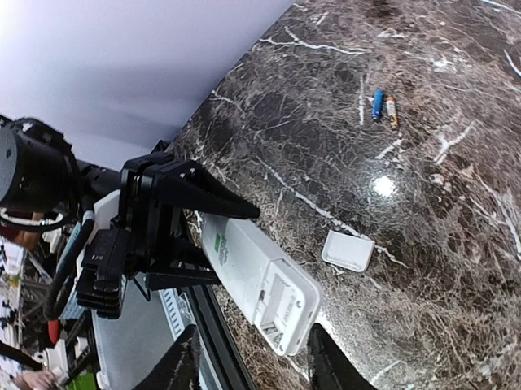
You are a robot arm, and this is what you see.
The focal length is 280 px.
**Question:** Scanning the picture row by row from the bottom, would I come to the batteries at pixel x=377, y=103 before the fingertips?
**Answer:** No.

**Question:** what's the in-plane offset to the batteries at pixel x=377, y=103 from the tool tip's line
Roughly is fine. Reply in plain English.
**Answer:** I'd say 157 millimeters to the right and 56 millimeters up.

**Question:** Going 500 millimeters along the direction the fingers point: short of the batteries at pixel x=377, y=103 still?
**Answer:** no

